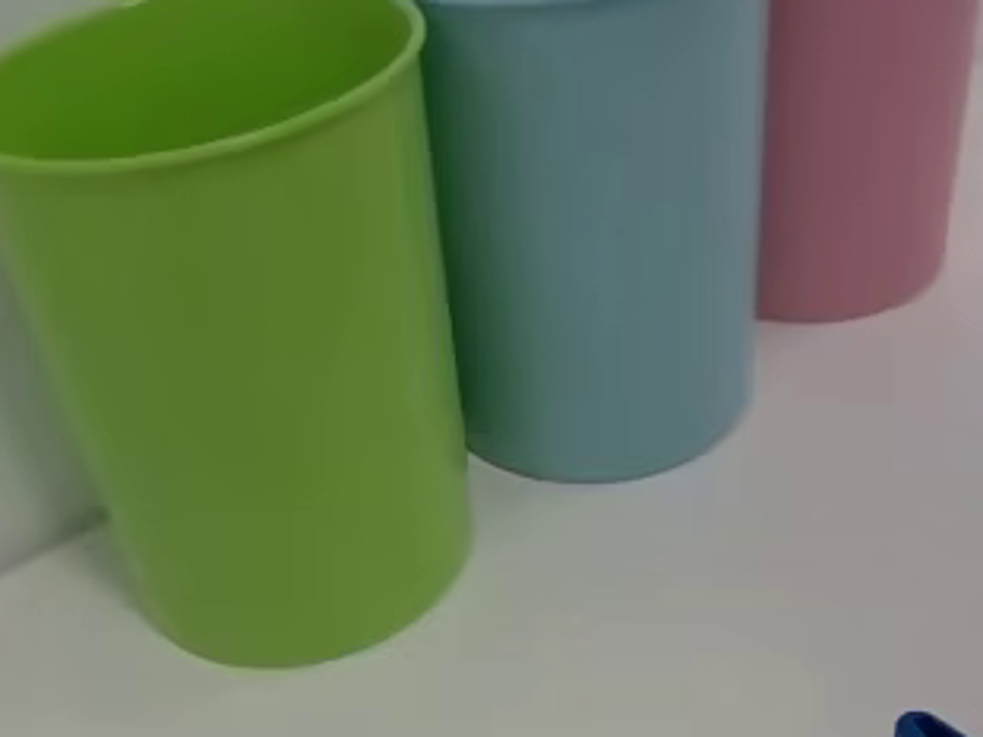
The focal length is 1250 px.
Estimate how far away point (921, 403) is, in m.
0.579
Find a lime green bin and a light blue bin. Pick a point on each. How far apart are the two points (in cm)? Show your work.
Lime green bin: pixel (232, 260), depth ≈ 38.7 cm
Light blue bin: pixel (598, 93), depth ≈ 45.0 cm
Gap in the image plane ≈ 14.0 cm
Depth gap = 45.0 − 38.7 = 6.3 cm
Distance = √(gap in the image plane² + depth gap²) = √(14.0² + 6.3²) = 15.4 cm
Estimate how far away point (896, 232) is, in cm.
61.6
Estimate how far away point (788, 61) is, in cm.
55.7
